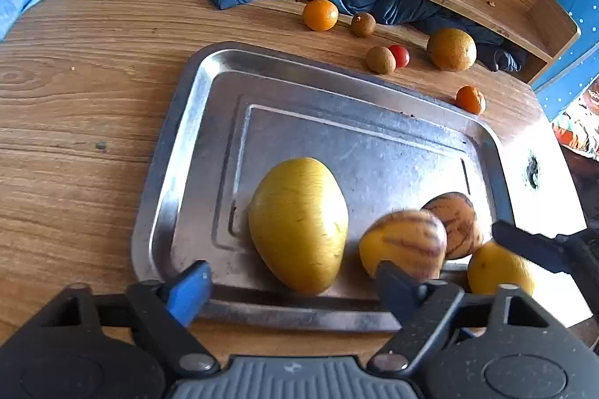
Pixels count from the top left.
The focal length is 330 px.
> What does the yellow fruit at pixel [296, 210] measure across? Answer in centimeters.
I'd say 5.2 centimeters.
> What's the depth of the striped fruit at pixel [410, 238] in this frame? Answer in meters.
0.172 meters, roughly.
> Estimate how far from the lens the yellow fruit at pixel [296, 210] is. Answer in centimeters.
That's 16.0 centimeters.
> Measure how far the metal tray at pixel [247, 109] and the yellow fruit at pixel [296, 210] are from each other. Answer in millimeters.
109 millimeters
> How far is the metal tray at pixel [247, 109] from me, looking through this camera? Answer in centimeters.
Estimated at 23.8 centimeters.
